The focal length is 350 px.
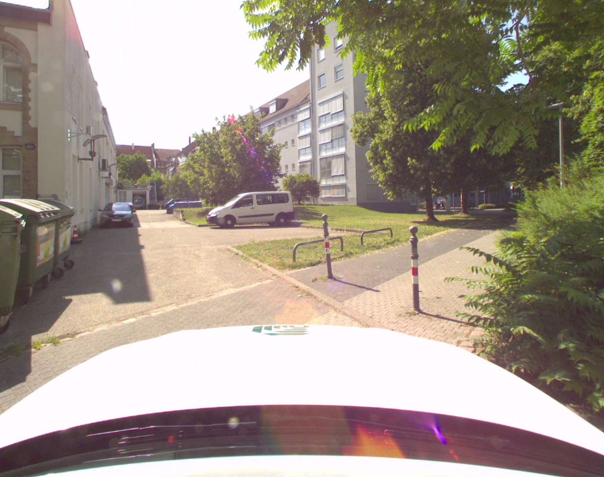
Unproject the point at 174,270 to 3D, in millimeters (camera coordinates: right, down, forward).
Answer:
(-2570, 632, 6996)

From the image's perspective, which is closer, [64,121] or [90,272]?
[90,272]

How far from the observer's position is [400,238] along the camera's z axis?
37.7ft

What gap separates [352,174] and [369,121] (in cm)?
1482

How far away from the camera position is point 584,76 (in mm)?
3411

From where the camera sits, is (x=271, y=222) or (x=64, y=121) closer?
(x=64, y=121)

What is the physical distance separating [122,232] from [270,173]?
1309 cm

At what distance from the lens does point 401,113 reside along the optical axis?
57.5ft

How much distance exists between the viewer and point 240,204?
1833 centimetres

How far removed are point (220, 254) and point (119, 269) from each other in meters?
2.47

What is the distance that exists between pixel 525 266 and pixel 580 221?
60cm

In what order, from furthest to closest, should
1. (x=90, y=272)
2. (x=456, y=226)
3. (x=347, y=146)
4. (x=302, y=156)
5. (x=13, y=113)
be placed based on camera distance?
(x=302, y=156) → (x=347, y=146) → (x=456, y=226) → (x=13, y=113) → (x=90, y=272)

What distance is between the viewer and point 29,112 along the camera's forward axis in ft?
34.7

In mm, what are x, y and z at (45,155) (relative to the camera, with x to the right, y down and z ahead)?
(-8582, -2707, 10834)

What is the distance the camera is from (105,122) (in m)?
28.0

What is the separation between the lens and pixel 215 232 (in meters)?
16.0

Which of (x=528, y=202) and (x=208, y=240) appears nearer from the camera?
(x=528, y=202)

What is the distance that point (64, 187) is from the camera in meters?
11.2

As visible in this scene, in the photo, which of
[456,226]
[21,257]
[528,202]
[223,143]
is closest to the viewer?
[21,257]

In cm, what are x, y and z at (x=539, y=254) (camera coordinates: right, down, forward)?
(234, 13, 373)

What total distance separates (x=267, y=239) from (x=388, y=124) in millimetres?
9880

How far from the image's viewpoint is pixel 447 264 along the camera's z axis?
7347mm

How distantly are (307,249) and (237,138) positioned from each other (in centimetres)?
2418
